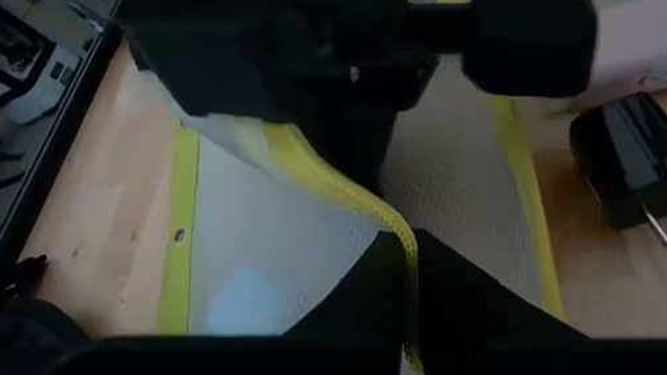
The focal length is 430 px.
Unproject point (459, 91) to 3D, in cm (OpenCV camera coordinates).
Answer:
(7.1, -5.4, 23.4)

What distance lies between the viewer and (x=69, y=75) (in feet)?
10.837

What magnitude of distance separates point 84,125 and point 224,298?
0.330 metres

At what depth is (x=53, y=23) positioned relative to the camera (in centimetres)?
332.2

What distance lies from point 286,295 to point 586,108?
0.178 m

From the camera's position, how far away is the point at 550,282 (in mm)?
165

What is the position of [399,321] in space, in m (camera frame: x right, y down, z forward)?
(0.010, 0.021, 0.065)

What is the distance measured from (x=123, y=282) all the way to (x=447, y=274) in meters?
0.296

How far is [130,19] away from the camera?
0.345ft

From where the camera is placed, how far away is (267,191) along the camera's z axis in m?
0.277

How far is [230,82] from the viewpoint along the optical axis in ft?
0.346

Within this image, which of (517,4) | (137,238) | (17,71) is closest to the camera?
(517,4)

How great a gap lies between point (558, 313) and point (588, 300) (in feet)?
0.044

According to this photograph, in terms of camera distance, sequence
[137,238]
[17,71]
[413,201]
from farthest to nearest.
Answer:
[17,71] > [137,238] > [413,201]

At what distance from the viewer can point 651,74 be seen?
0.175m

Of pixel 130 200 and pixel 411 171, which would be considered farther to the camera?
pixel 130 200

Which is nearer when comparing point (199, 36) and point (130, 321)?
point (199, 36)

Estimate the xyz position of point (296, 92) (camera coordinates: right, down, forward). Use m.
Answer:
(-0.009, -0.024, 0.106)

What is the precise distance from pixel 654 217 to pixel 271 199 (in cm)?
20.0

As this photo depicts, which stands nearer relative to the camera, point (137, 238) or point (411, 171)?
point (411, 171)

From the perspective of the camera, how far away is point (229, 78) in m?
0.105

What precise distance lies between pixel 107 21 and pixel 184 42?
540 millimetres

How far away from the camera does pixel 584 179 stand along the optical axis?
0.589 ft
